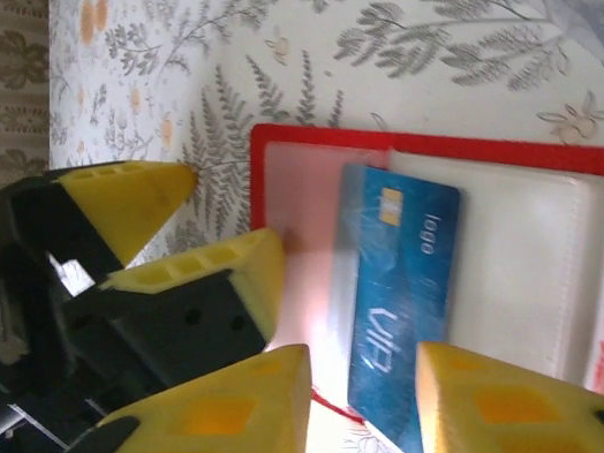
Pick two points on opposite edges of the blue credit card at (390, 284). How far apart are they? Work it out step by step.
Physical size ≈ 8.7 cm
Opposite edges: (373, 427), (403, 176)
Apparent size = √((403 - 373)² + (427 - 176)²) = 253 px
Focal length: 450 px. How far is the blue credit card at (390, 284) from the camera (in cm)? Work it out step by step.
Depth = focal length · physical size / apparent size = 450 · 8.7 / 253 = 15.5 cm
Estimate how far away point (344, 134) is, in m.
0.17
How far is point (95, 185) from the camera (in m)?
0.22
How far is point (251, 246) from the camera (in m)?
0.17
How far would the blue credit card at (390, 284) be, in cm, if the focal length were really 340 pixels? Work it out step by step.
Depth = focal length · physical size / apparent size = 340 · 8.7 / 253 = 11.7 cm
